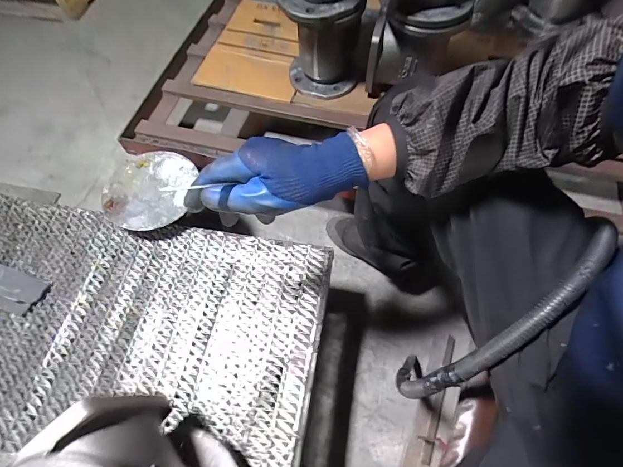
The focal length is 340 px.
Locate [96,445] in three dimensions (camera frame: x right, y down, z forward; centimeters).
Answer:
(-19.2, 18.9, 30.2)

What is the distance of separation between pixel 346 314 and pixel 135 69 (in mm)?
1018

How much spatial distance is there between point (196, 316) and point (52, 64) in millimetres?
1221

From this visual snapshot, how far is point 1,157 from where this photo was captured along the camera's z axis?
92.0cm

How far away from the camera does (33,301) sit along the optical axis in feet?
1.795

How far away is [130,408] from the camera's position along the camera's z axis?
1.126 feet

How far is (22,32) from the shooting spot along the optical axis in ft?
3.843

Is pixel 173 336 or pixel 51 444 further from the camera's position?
pixel 173 336

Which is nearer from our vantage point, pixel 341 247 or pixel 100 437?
pixel 100 437

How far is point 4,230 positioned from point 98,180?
325mm

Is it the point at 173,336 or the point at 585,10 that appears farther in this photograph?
the point at 585,10

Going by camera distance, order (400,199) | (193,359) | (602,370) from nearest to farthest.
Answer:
(602,370)
(400,199)
(193,359)

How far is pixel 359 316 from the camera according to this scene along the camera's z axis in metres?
0.731

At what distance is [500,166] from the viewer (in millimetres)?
305

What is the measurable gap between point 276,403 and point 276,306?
0.457ft

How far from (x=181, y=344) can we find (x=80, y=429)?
221 millimetres

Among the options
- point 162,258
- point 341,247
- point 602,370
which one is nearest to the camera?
point 602,370

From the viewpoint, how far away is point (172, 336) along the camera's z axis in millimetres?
526

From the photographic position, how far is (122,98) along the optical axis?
1067 mm

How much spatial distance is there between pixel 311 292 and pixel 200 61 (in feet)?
2.528

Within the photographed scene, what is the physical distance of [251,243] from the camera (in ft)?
1.928

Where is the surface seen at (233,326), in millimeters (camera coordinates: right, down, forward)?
(-122, 145, 529)

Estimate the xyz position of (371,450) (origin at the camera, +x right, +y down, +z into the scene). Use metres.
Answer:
(0.109, 0.393, 0.612)
